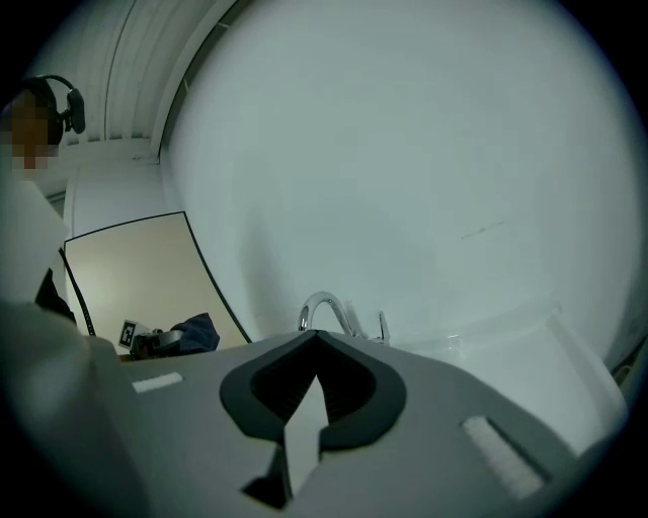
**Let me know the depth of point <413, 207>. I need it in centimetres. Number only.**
28.6

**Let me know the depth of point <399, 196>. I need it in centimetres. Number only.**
29.3

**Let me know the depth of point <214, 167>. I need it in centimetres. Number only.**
62.1

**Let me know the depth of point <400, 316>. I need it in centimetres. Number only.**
37.6

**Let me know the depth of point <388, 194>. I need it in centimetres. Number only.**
30.3

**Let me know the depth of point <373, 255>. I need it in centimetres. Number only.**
37.9

